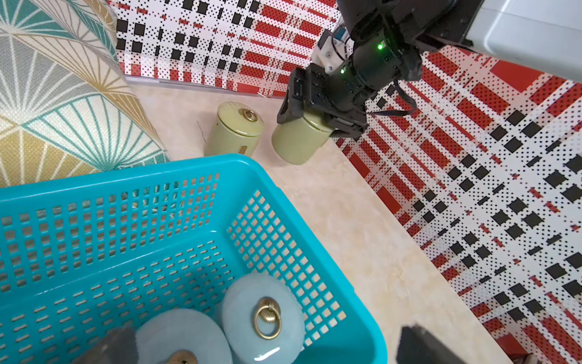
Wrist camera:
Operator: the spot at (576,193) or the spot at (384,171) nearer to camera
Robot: the spot at (576,193)
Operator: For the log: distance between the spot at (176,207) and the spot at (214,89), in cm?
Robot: 42.2 centimetres
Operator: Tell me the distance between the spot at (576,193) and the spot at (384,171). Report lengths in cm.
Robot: 33.2 centimetres
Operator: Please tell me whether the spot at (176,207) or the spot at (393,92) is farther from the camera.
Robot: the spot at (393,92)
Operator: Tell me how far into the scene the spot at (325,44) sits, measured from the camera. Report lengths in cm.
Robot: 76.4 centimetres
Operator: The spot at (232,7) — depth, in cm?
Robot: 58.3 centimetres
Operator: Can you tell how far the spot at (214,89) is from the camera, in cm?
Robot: 66.3 centimetres
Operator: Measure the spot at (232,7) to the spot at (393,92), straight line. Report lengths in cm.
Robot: 41.1 centimetres
